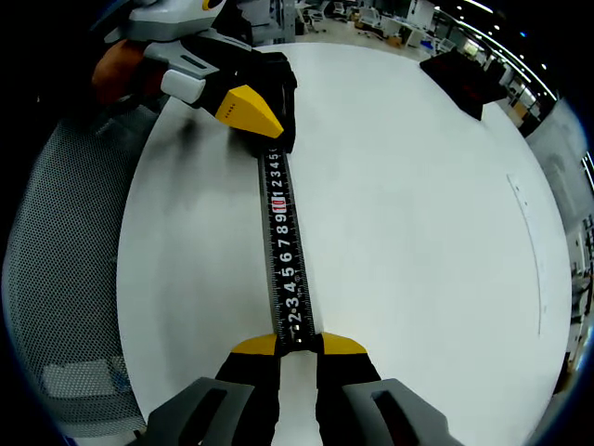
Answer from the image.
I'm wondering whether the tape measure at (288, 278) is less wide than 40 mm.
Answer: yes
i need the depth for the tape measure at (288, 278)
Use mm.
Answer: about 118 mm
